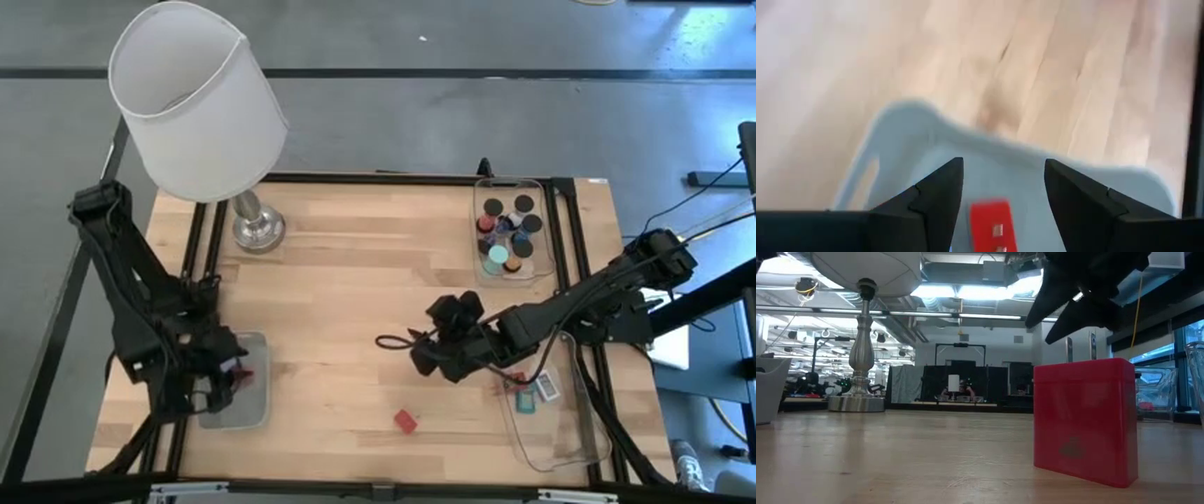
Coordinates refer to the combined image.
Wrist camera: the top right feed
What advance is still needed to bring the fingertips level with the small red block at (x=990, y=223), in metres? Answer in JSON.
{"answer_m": 0.025}
